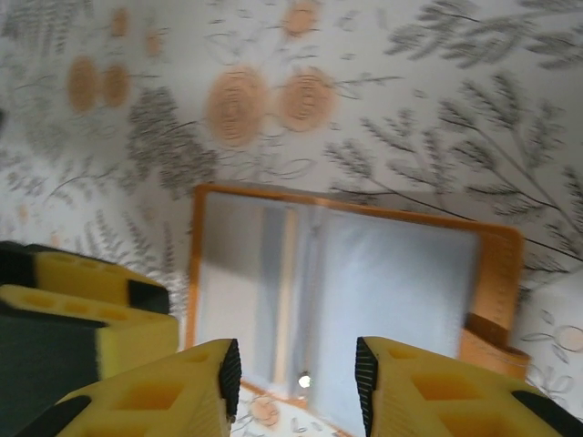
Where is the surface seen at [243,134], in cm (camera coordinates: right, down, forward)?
(-2.6, -4.4, 18.4)

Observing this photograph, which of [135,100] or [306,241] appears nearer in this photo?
[306,241]

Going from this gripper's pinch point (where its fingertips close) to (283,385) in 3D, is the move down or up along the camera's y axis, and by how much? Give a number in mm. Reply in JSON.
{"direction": "down", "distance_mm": 45}

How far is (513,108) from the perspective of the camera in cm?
12.4

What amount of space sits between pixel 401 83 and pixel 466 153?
38mm

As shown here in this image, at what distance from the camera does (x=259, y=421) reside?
7.60 inches

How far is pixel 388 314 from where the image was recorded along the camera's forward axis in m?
0.134

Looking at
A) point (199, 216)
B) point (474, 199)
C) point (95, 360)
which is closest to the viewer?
point (95, 360)

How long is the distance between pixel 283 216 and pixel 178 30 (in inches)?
5.12

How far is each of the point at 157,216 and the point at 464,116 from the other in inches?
7.07

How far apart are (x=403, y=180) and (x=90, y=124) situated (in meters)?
0.226

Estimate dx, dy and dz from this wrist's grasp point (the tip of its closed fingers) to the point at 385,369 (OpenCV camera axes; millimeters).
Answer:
(17, -5, -22)

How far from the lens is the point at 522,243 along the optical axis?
4.47 inches

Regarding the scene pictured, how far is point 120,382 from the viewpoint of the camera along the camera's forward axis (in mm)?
67

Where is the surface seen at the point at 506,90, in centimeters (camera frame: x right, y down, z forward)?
(7.5, -4.5, 12.4)

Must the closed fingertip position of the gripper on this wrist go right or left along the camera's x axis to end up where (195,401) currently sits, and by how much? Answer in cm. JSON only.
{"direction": "left", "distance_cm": 1.8}

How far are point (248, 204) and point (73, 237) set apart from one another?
0.183m

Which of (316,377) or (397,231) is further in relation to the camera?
(316,377)

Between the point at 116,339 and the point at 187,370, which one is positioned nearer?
the point at 187,370

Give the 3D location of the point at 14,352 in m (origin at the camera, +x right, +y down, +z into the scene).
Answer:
(-0.081, 0.039, 0.101)

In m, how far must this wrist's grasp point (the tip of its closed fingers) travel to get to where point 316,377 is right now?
0.075

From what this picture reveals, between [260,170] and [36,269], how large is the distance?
11.0cm

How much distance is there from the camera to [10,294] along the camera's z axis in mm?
114

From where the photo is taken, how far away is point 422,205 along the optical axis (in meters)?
0.142

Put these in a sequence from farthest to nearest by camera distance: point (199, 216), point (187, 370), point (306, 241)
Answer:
1. point (199, 216)
2. point (306, 241)
3. point (187, 370)

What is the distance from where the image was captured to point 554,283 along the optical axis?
121mm

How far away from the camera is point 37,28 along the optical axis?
281 millimetres
